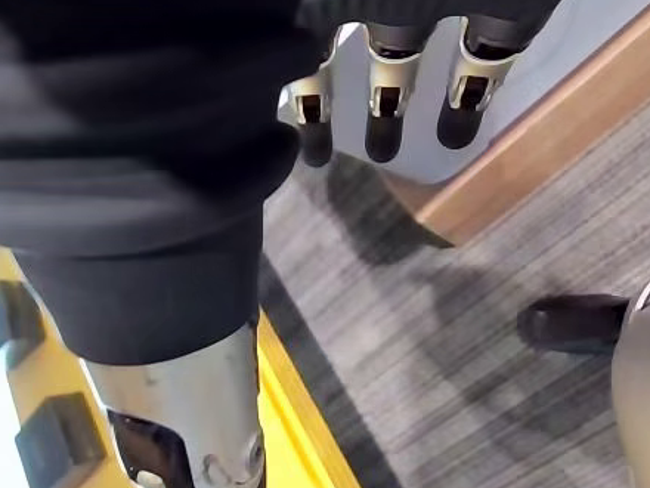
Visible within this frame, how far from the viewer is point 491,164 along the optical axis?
482 millimetres

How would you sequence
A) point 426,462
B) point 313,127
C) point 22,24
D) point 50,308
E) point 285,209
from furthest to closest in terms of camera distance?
point 285,209, point 426,462, point 313,127, point 50,308, point 22,24

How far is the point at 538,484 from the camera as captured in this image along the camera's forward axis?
544mm

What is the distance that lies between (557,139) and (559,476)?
0.396m

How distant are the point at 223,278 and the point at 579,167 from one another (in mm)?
617

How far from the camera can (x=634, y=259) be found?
1.755 feet

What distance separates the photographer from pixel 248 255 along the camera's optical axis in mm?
71

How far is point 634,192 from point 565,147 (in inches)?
3.99

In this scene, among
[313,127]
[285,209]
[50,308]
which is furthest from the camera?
[285,209]

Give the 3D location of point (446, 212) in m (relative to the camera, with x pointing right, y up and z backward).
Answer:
(0.139, 0.036, -0.516)

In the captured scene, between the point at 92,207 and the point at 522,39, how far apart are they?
10.6cm

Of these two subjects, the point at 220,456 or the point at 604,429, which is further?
the point at 604,429

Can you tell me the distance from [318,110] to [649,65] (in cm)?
49.1

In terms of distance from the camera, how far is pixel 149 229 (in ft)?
0.180

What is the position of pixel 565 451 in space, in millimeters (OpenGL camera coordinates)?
(287, -248, -537)

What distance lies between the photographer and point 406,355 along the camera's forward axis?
2.093ft

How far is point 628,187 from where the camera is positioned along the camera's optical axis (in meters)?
0.549

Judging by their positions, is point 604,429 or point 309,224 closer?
point 604,429

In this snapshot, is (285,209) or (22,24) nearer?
(22,24)

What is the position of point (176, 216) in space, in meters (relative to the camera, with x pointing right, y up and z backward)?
(-0.018, 0.003, -0.055)

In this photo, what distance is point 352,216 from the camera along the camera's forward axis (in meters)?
0.711

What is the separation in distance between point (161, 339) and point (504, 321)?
1.930ft

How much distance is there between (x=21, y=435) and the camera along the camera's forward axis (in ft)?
2.019
